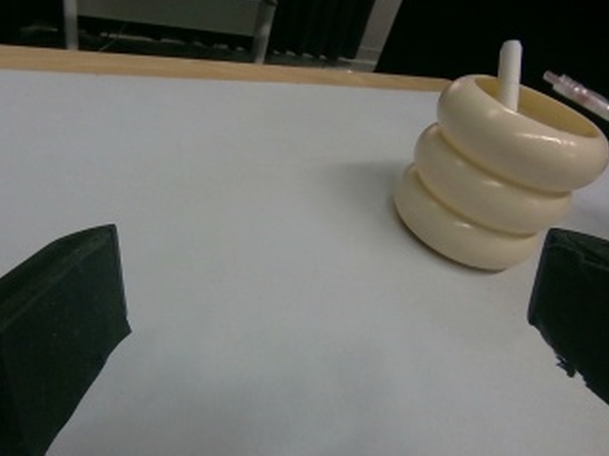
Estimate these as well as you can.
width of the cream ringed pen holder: 4 inches.
